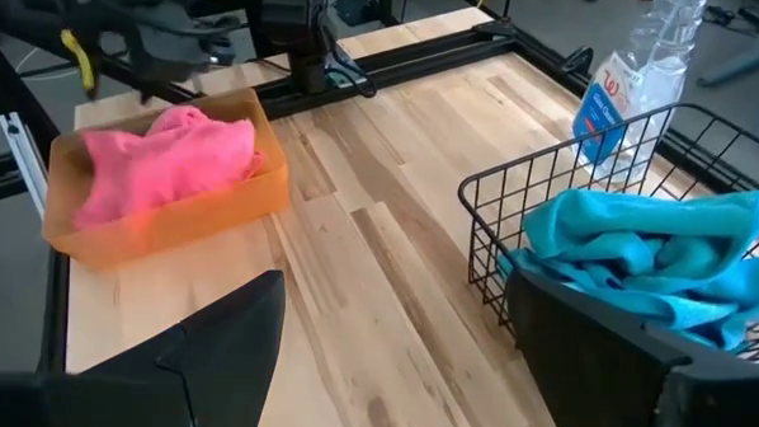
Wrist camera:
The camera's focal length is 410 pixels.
After turning this image 90 degrees to the left, is the pink cloth at column 193, row 156 in the top or bottom half?
Bottom
To push the teal towel at column 644, row 252 off the nearer of the photo's left and right edges, which side of it do I poke, left or right?
Left
